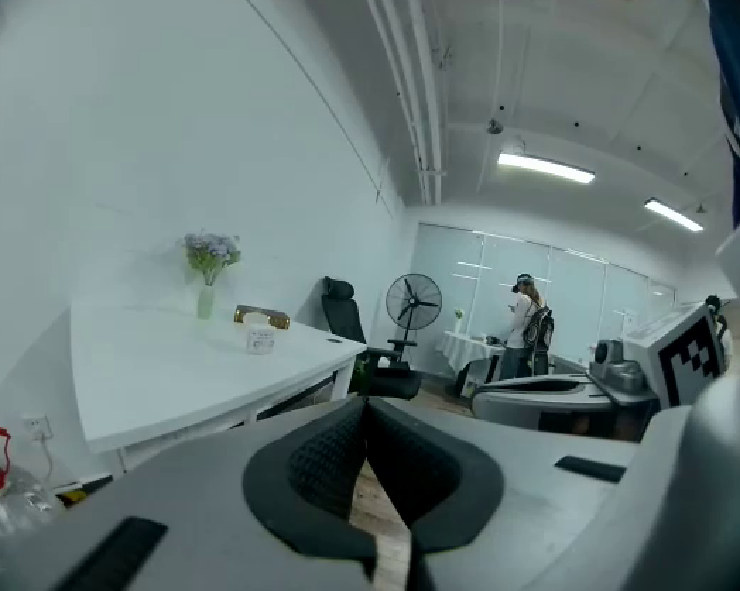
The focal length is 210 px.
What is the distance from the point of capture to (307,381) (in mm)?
515

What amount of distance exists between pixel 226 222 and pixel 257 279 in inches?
13.66

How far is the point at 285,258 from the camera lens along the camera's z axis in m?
1.220

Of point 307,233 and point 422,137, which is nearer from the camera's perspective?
point 307,233

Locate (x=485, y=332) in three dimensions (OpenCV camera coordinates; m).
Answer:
(1.776, 0.568, 3.046)

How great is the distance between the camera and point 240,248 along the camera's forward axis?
0.904m

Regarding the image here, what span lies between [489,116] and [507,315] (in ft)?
9.455

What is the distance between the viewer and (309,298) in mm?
1543

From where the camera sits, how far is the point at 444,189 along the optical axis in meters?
3.441

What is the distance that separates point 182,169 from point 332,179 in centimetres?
108.9

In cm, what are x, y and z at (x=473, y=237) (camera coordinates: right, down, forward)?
(170.9, -95.1, 325.1)

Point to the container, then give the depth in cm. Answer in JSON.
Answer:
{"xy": [260, 339], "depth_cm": 52.1}

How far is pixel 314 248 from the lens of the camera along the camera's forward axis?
146.5 centimetres

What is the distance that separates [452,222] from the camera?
3366mm

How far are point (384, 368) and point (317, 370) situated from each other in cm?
100.4

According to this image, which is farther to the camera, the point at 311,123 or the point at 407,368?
the point at 407,368

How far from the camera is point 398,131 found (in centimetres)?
248.7
